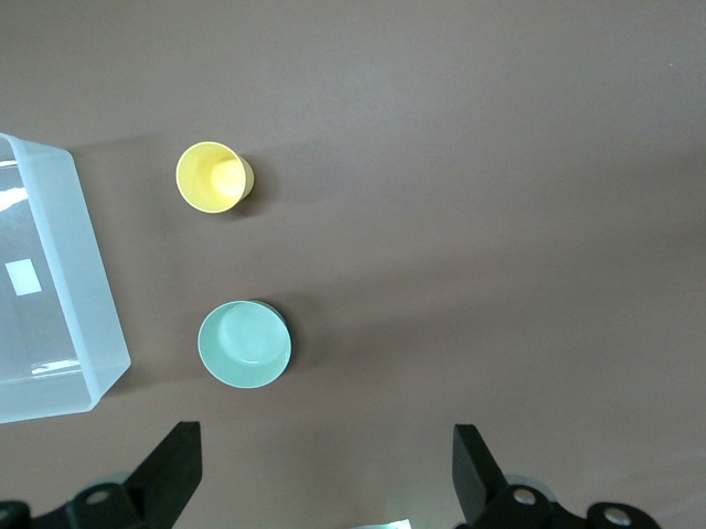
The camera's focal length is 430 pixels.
<question>i need the depth for the cup at pixel (212, 177)
(in centimeters) Return JSON.</question>
<answer>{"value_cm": 54.3}</answer>
<question>For this image, determine the depth of the bowl at pixel (245, 345). (in centimeters) Return JSON.</question>
<answer>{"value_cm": 59.3}</answer>
<question>Find the depth of the point at (83, 349). (in centimeters) Return JSON.</question>
<answer>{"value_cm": 49.7}</answer>
<question>Estimate the camera's range to the point at (588, 152). (in centimeters) Return JSON.</question>
<answer>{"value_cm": 53.7}</answer>
<question>From this vantage point, how far off is the point at (671, 456)? (in centimeters) Return JSON.</question>
<answer>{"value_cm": 62.8}</answer>
<question>What's the distance to the point at (226, 101) from the camera position? (in centimeters) Return JSON.</question>
<answer>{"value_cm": 52.7}</answer>
<question>From the camera, how far is the point at (441, 97)? (in centimeters) Return JSON.</question>
<answer>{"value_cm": 52.4}</answer>
<question>Estimate the distance between the camera and the point at (510, 252). (in centimeters) Return JSON.</question>
<answer>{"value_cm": 56.5}</answer>
